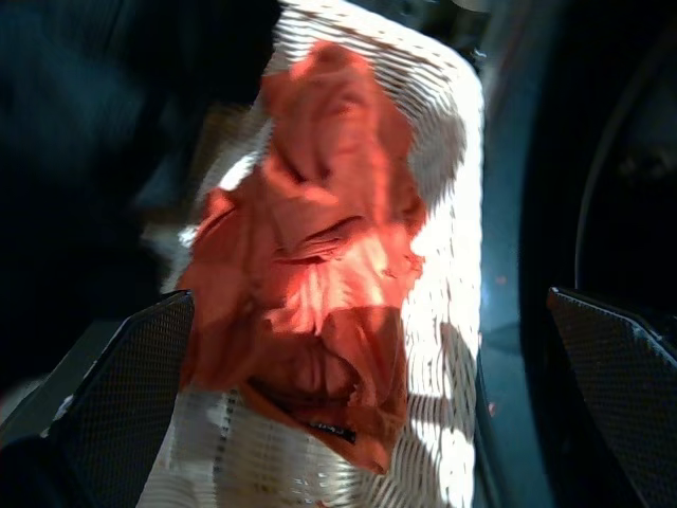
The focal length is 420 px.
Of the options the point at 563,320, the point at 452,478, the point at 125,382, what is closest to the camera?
the point at 125,382

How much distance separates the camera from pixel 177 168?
0.752ft

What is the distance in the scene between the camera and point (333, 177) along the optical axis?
0.22m

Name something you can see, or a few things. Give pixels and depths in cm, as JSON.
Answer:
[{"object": "red garment", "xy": [316, 275], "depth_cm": 21.6}]

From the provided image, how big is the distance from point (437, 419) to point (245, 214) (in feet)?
0.49

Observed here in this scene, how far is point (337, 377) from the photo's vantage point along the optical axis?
0.22m

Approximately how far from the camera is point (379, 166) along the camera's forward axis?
9.17 inches

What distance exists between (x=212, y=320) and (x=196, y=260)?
1.46 inches

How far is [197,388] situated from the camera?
0.23 meters

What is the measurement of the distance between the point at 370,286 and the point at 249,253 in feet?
0.21

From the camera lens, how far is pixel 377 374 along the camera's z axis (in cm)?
20.8

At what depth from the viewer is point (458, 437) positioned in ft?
0.66

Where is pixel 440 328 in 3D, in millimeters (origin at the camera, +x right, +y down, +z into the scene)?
(59, 43, 236)

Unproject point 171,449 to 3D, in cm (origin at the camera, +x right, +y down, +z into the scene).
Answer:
(-8.7, 10.4, 21.7)

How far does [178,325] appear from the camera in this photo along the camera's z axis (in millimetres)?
96

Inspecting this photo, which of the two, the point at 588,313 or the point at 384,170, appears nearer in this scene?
the point at 588,313
